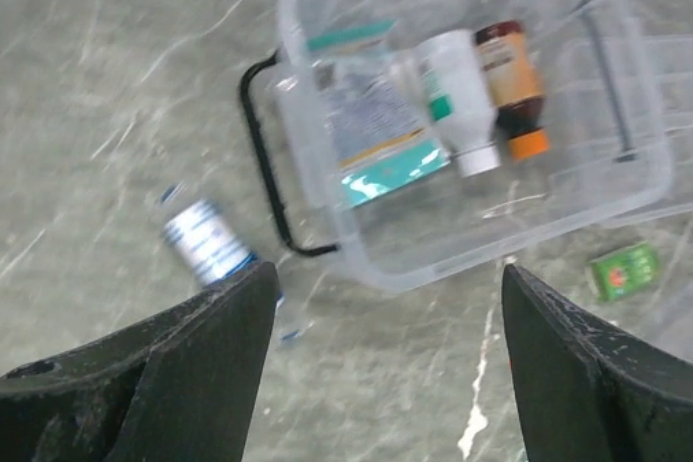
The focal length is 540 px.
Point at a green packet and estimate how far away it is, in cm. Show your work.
Pixel: (622, 270)
Edges: (618, 252), (634, 291)
Apparent span = √((634 − 618)² + (291 − 252)²) = 42 px
Real span ≈ 3.5 cm
Depth = focal length × real span ÷ apparent span = 540 × 3.5 ÷ 42 = 45.0 cm
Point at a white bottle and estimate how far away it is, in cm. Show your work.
Pixel: (460, 106)
Edges: (439, 34), (482, 172)
Apparent span = √((482 − 439)² + (172 − 34)²) = 145 px
Real span ≈ 10.0 cm
Depth = focal length × real span ÷ apparent span = 540 × 10.0 ÷ 145 = 37.2 cm
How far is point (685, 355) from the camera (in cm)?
47.6
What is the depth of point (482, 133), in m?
0.380
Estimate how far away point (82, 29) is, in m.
0.332
